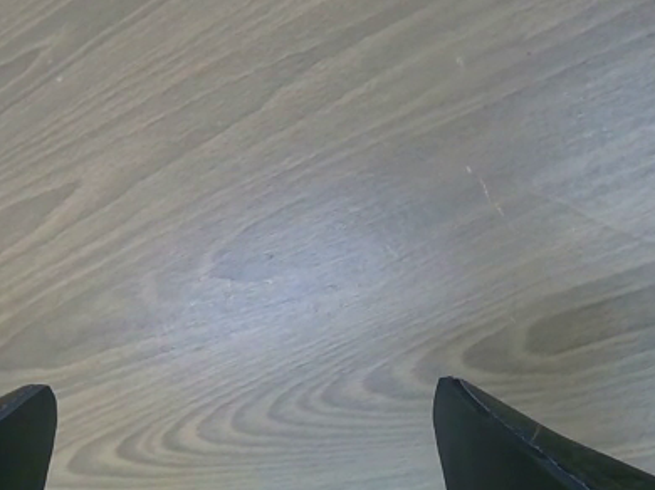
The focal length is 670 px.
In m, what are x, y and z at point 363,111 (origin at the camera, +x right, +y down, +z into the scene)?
(0.014, -0.052, 0.271)

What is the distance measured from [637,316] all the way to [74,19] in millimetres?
281

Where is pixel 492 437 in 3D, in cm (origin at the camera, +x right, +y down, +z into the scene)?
(2.8, 3.3, 11.3)

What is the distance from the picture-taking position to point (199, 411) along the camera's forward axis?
0.979 ft

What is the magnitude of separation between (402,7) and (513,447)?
0.664 ft

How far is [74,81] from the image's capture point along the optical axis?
325 mm

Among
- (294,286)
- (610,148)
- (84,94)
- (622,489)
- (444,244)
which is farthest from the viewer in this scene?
(84,94)

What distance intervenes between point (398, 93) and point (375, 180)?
0.034 m

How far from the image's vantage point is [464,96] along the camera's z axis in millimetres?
256

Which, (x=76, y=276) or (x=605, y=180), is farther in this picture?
(x=76, y=276)

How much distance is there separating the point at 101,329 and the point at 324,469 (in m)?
0.131

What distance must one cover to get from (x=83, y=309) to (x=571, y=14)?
0.247 meters

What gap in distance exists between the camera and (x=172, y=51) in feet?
0.996

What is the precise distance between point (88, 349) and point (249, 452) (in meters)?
0.101

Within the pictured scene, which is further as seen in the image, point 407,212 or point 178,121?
point 178,121

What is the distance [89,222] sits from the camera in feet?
1.055

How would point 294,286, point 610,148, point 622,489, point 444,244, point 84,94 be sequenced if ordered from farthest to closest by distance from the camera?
point 84,94 > point 294,286 > point 444,244 > point 610,148 > point 622,489

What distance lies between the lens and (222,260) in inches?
11.57

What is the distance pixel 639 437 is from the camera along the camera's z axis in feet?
0.763

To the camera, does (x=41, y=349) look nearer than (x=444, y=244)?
No

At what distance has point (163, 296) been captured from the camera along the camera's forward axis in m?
0.305

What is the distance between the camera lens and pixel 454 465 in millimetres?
136

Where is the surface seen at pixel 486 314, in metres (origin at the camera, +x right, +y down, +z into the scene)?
(0.059, 0.026, 0.252)
